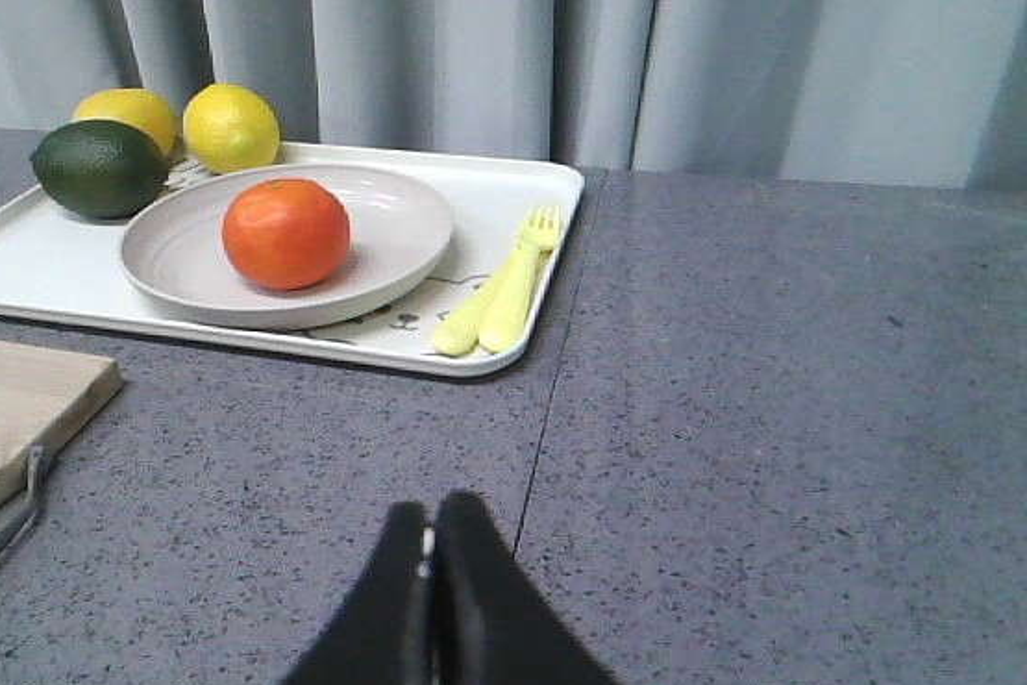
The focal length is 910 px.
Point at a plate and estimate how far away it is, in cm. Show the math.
Location: (173, 256)
Edge pixels: (121, 247), (446, 247)
Apparent span = 446 − 121 = 325 px
Actual span ≈ 19.3 cm
Depth = focal length × actual span / apparent span = 910 × 19.3 / 325 = 54.0 cm
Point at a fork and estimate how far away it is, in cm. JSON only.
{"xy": [539, 236], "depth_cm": 56.4}
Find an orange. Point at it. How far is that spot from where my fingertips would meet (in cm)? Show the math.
Where the fingertips would meet: at (452, 567), depth ≈ 11.7 cm
Orange: at (284, 228), depth ≈ 49.4 cm
Ahead = object depth − fingertip depth = 49.4 − 11.7 = 37.7 cm
Right of the fingertips ≈ -8.2 cm
Down from the fingertips ≈ -8.0 cm
Distance = √(ahead² + right² + down²) = √(37.7² + (-8.2)² + (-8.0)²) = 39.4 cm
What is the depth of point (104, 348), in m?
0.494
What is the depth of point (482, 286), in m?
0.531
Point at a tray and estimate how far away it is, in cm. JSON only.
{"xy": [34, 263], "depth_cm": 57.8}
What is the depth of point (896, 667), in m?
0.307
